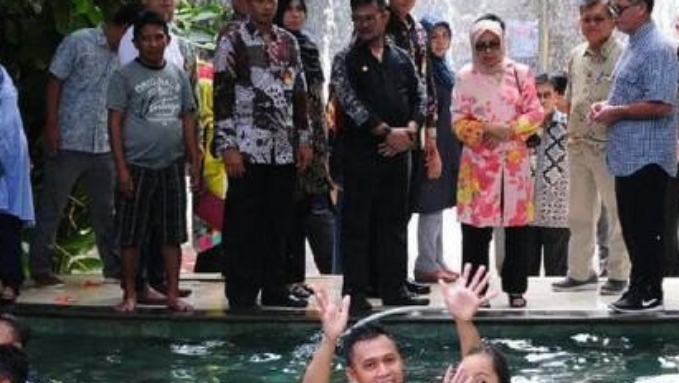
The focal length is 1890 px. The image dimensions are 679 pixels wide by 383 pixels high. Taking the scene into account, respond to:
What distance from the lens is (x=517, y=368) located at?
32.1ft

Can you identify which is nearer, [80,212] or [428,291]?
[428,291]

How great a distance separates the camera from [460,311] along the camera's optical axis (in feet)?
21.2

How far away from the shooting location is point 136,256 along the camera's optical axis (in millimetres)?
10750

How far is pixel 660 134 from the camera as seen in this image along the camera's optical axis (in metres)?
10.6

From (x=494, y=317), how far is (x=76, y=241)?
13.2ft

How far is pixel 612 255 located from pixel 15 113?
147 inches

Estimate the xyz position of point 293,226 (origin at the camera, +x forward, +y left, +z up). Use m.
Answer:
(11.16, 0.27, -0.21)

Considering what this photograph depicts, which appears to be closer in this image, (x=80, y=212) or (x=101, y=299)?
(x=101, y=299)

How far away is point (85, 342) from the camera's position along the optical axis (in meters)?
10.6

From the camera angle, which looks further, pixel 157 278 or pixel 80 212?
pixel 80 212

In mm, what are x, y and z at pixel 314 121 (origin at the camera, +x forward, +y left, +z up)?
(11056, 145, 411)

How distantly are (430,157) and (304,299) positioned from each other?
1.12 m

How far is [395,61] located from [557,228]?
261 cm

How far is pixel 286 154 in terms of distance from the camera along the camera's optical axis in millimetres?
10579

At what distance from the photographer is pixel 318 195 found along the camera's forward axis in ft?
37.4

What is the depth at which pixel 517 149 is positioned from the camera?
35.8ft

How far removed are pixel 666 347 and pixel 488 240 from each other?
4.22 ft

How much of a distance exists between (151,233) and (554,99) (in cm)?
291

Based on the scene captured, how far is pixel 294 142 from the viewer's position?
35.1 feet

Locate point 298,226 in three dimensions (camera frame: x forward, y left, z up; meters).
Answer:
(11.22, 0.25, -0.21)
